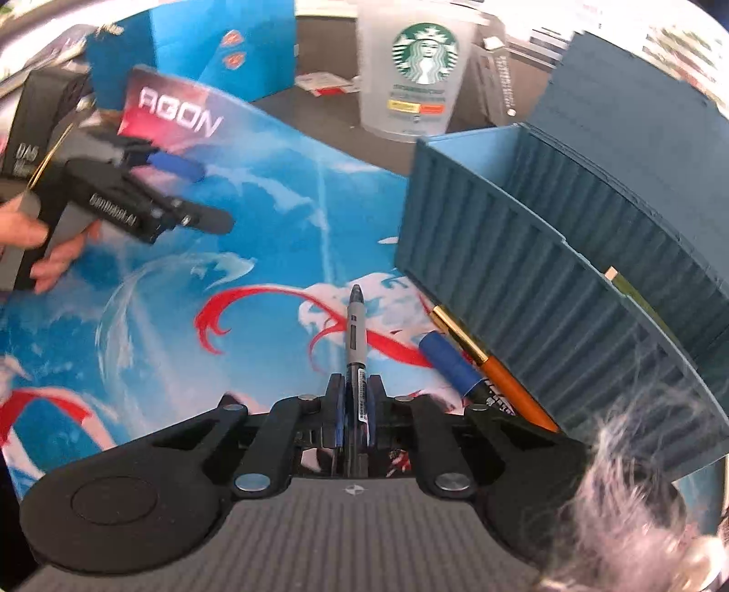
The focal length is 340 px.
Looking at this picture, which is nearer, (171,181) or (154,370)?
(154,370)

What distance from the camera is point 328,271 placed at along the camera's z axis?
0.23 metres

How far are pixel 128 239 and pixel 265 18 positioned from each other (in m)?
0.41

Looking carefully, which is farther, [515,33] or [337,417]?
[515,33]

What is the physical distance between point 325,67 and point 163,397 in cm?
68.4

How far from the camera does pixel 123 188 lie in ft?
0.53

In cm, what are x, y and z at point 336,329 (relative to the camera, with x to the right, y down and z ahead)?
(-0.9, 1.5, 20.0)

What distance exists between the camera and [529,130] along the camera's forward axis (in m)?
0.20

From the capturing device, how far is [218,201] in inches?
10.92

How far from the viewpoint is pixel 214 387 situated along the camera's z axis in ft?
0.56

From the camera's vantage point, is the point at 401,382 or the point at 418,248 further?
the point at 418,248

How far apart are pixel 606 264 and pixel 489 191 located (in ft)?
0.43

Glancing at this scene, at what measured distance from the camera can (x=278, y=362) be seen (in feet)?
0.60

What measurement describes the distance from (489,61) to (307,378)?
378 mm

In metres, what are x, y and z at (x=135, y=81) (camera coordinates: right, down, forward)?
(-0.280, -0.288, 0.305)

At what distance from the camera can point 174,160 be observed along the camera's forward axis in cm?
27.0

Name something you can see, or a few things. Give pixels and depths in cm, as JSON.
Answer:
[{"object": "grey pen", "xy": [354, 328], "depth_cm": 15.4}, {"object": "blue-capped marker", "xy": [449, 362], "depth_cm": 17.3}, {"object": "orange-and-gold pen", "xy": [497, 369], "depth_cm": 17.6}, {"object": "blue desk mat", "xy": [283, 205], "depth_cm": 27.5}, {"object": "open blue container-shaped box", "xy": [538, 273], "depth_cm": 13.6}]

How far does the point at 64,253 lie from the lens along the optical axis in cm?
19.5
